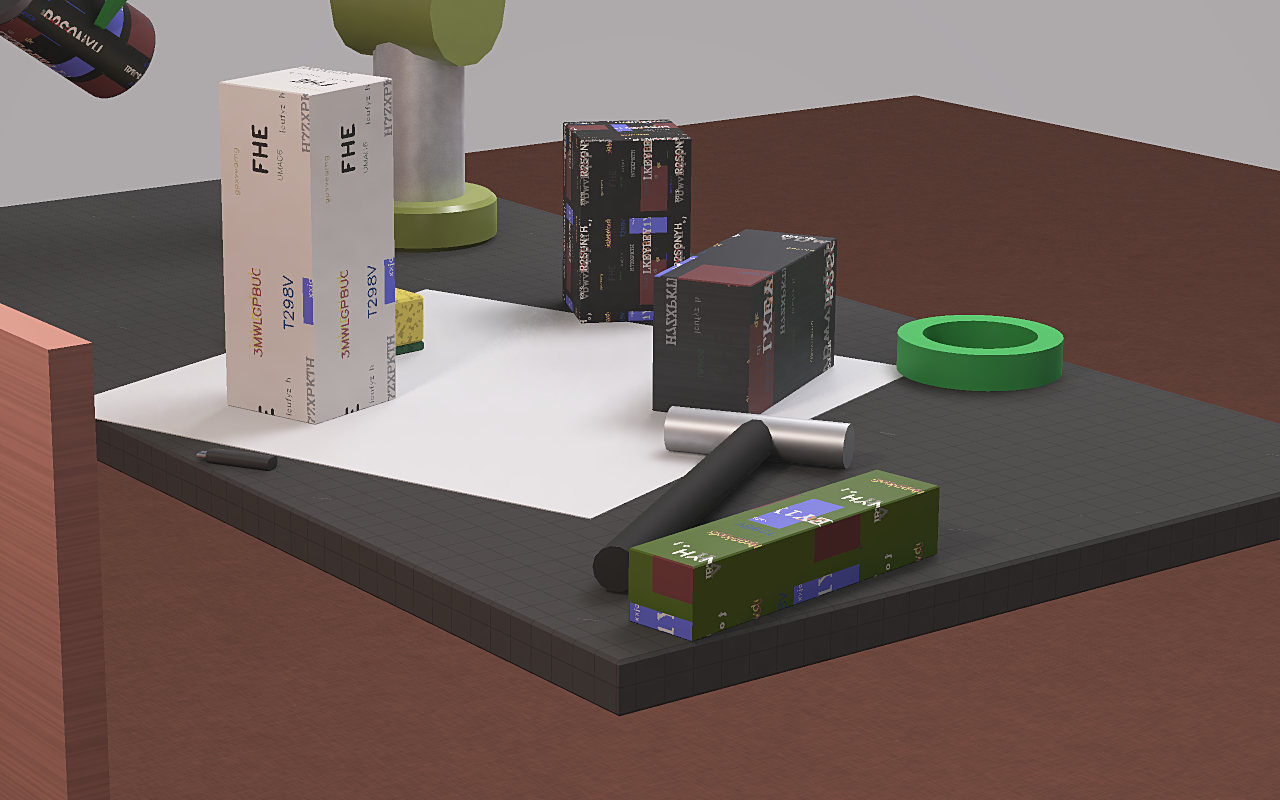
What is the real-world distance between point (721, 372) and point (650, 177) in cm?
26.7

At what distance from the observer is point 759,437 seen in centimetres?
178.8

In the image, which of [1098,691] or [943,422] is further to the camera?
[1098,691]

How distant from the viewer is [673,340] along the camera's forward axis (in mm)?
1905

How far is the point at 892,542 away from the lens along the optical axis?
1620mm

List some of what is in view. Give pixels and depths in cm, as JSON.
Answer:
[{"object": "box", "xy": [781, 554], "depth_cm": 155.4}]

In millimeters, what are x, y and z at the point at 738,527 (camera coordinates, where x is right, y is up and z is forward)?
(50, -65, 1567)

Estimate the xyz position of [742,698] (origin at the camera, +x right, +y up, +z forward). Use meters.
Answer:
(0.130, -0.378, 3.883)

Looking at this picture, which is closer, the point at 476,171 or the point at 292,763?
the point at 292,763

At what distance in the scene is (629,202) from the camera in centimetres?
212.4

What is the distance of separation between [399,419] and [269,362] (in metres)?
0.088

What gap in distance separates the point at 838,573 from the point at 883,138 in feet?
20.112

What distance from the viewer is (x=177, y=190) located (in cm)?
257.9

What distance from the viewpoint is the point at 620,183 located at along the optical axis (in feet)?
6.954

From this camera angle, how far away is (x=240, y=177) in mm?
1877

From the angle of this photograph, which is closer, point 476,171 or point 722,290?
point 722,290

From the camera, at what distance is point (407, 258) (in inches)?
92.03

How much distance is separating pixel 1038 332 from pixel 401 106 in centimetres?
57.9
